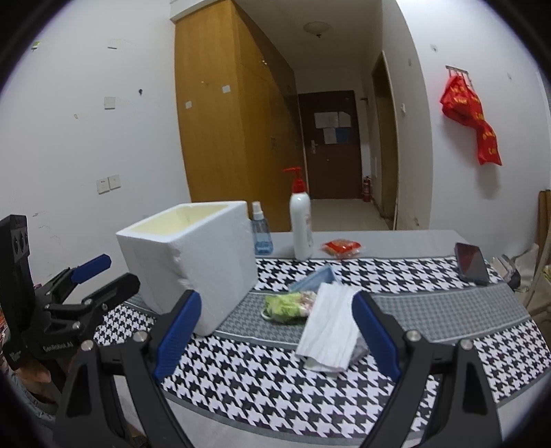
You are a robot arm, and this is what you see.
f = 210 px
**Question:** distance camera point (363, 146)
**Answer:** about 131.5 in

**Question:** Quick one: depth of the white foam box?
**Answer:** about 9.8 in

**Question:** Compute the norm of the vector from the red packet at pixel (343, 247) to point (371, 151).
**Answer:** about 133.9 in

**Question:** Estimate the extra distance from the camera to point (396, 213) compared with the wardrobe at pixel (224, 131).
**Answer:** about 21.7 in

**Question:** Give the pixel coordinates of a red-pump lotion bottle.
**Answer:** (301, 221)

